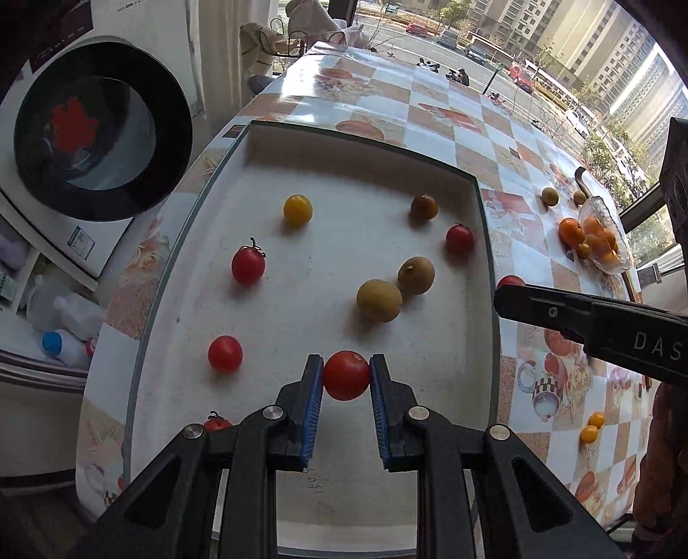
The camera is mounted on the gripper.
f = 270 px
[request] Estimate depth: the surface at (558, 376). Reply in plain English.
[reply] From where the picture was taken, the surface at (558, 376) is about 19.0 centimeters away.
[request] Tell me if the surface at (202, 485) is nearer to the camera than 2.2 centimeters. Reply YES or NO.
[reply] NO
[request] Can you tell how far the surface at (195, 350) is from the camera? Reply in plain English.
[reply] The distance from the camera to the surface at (195, 350) is 14.6 centimeters.
